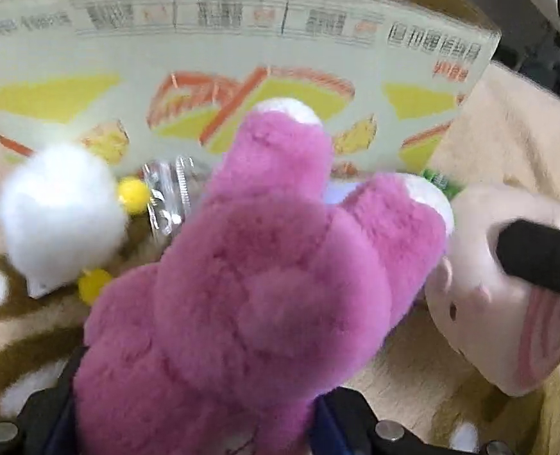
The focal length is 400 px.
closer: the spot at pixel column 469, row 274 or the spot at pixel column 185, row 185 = The spot at pixel column 469, row 274.
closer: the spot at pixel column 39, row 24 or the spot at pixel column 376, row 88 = The spot at pixel column 39, row 24.
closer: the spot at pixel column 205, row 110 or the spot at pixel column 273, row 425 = The spot at pixel column 273, row 425.
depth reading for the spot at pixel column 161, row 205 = 18.1 centimeters.
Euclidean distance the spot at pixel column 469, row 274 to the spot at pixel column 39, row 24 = 16.8 centimeters.
